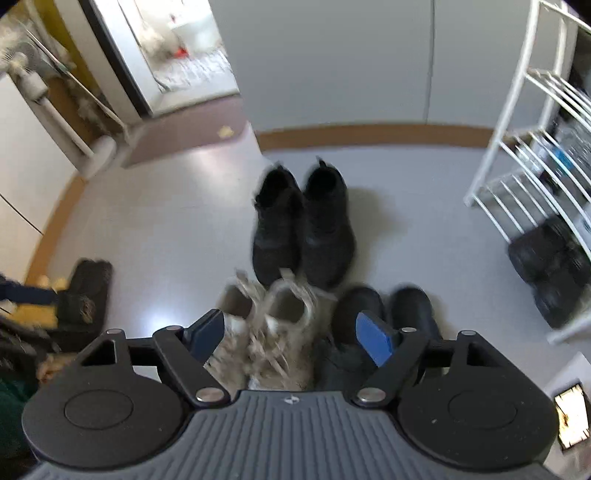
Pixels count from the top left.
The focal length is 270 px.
**Is pixel (166,67) in front of pixel (399,85), as seen from the camera?
[A] No
[B] Yes**
A

**Say the depth of pixel (389,67).
[A] 34.0 cm
[B] 51.9 cm**
B

**Which of pixel (427,295) and pixel (159,190) is at the greater distance from the camera?
[A] pixel (427,295)
[B] pixel (159,190)**
B

**At what distance from the camera does pixel (368,186) appear?
[A] 40.0 cm
[B] 68.2 cm
[C] 23.5 cm
[D] 13.8 cm**
B

**Compute the depth of pixel (368,21) in camera coordinates.
[A] 26.7 cm
[B] 42.6 cm**
B

**Please give distance of pixel (368,186) from pixel (166,67).
[A] 119.5 cm
[B] 230.1 cm
[C] 443.3 cm**
B

